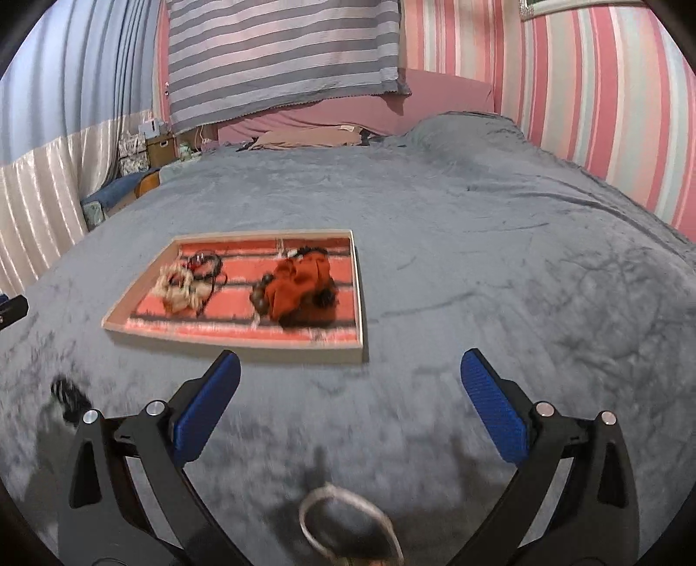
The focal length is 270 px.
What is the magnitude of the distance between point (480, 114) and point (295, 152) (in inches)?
46.61

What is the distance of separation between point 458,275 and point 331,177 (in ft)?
1.922

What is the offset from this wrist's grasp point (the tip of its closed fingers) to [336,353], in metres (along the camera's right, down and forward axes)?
(-0.012, 0.034, 0.115)

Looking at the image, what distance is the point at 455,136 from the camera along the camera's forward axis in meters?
1.105

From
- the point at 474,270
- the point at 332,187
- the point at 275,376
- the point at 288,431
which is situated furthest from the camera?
the point at 332,187

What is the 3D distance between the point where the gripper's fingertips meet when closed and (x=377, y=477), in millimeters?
127

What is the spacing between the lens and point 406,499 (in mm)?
150

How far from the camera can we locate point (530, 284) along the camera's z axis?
1.057 ft

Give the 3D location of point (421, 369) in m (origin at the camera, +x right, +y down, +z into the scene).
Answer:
(0.074, 0.091, 0.251)

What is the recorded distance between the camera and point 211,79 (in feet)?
4.460

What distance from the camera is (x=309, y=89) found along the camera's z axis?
1.454 meters

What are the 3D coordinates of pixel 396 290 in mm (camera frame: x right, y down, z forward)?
(67, 18, 361)

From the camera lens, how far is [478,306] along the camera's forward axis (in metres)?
0.316

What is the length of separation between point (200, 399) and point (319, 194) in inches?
26.26

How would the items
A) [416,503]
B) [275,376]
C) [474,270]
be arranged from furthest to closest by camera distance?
[474,270] → [275,376] → [416,503]

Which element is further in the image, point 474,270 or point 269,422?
point 474,270

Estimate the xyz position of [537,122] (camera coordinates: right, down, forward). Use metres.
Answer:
(1.078, -0.879, 1.056)

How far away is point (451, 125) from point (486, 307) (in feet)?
4.465

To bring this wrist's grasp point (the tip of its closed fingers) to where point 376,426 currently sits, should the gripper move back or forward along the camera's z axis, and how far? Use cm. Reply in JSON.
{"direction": "forward", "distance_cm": 7.6}

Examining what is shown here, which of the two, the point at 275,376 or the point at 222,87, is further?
the point at 222,87

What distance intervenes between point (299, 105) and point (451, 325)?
179.0 centimetres

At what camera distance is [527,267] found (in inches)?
13.74

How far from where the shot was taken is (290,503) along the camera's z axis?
0.148 metres

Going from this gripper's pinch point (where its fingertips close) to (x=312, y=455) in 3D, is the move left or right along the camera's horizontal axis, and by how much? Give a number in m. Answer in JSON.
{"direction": "left", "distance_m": 0.029}

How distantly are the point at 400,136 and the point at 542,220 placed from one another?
1317 millimetres

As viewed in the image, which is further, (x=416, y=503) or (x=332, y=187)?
(x=332, y=187)

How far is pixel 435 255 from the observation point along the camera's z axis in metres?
0.429
